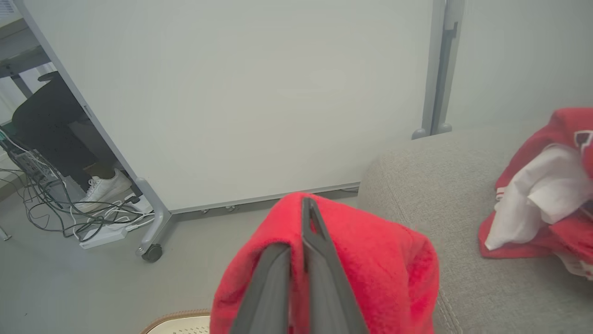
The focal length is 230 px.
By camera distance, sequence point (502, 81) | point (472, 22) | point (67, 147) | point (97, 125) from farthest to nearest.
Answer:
point (67, 147)
point (97, 125)
point (502, 81)
point (472, 22)

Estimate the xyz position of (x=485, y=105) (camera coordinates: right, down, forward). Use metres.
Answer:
(0.553, -0.238, 0.648)

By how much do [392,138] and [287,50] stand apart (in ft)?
1.325

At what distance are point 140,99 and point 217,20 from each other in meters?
0.317

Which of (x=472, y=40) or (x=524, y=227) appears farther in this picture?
(x=472, y=40)

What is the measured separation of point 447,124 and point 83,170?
1.657 m

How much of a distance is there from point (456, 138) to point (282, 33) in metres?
0.457

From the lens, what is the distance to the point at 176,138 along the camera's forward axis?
712 millimetres

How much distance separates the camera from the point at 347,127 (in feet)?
2.268

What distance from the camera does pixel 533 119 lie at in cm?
40.4

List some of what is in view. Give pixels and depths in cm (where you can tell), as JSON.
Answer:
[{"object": "red cloth", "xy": [371, 259]}, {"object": "cushion", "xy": [440, 185], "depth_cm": 30.7}]

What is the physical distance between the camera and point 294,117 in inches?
26.51

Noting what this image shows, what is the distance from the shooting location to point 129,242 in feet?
3.022

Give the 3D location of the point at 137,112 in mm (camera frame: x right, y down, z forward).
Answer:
(-472, -220, 662)

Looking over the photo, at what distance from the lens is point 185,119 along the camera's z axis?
677 mm

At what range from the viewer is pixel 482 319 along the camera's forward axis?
0.602 ft

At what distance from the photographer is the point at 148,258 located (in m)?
0.788

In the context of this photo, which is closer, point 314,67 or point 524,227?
point 524,227
